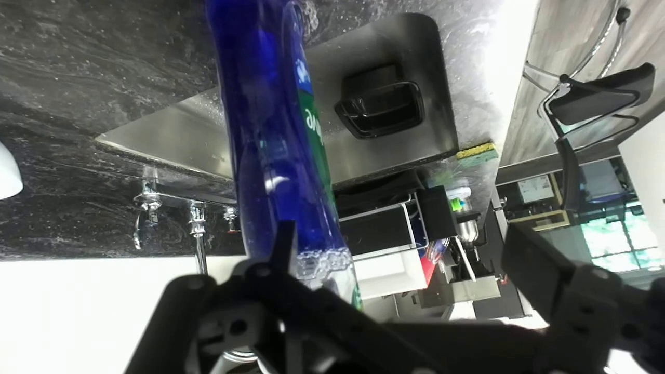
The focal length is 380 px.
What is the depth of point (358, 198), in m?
0.852
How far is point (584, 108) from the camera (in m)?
1.771
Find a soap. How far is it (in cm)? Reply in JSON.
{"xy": [275, 155], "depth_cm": 18.8}
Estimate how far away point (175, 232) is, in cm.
68.5
